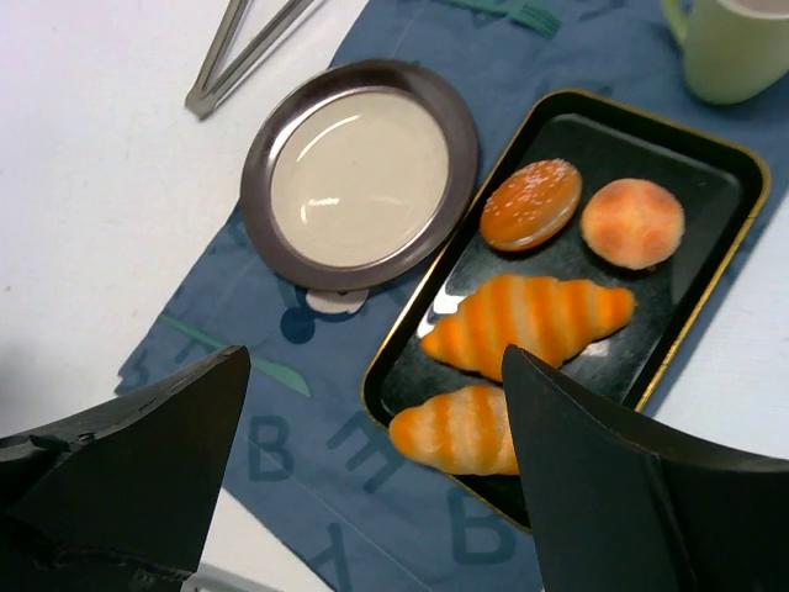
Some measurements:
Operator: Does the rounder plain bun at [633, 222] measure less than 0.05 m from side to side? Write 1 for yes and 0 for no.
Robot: 0
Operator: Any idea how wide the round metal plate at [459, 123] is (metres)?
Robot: 0.224 m
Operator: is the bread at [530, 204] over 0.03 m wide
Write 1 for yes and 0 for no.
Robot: 1
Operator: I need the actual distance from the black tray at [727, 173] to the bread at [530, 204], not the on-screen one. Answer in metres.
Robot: 0.154 m
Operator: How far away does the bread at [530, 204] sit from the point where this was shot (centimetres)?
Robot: 35.3 cm
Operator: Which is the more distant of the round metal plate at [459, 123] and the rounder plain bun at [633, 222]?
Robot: the round metal plate
